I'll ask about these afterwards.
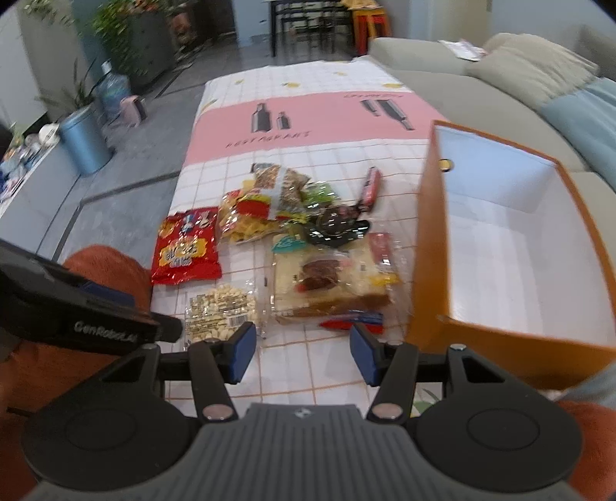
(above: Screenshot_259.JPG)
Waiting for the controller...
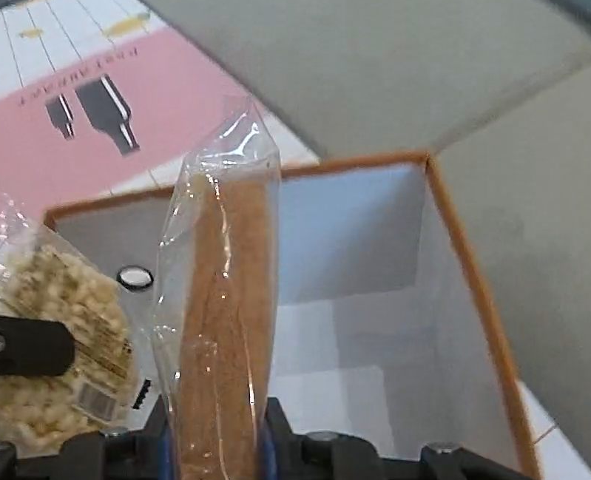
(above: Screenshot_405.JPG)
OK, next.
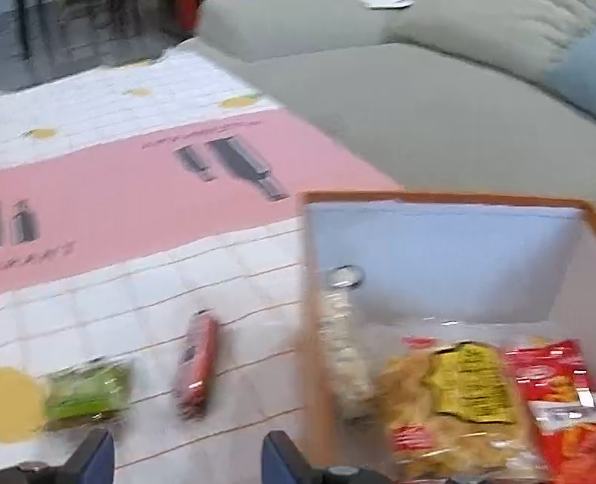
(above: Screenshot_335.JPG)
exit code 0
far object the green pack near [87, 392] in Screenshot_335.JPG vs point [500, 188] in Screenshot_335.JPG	Point [500, 188] in Screenshot_335.JPG
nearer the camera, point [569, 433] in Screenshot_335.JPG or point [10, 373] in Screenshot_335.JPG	Point [569, 433] in Screenshot_335.JPG
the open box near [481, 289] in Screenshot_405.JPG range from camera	22.7 centimeters
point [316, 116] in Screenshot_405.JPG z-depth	51.3 centimeters
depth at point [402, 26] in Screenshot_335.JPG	116.6 centimeters
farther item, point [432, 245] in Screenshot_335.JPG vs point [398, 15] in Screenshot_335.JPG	Point [398, 15] in Screenshot_335.JPG
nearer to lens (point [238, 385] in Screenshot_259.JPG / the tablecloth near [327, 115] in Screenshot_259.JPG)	Point [238, 385] in Screenshot_259.JPG
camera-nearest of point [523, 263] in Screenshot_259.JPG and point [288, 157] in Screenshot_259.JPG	Point [523, 263] in Screenshot_259.JPG
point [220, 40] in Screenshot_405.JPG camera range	64.6 centimeters
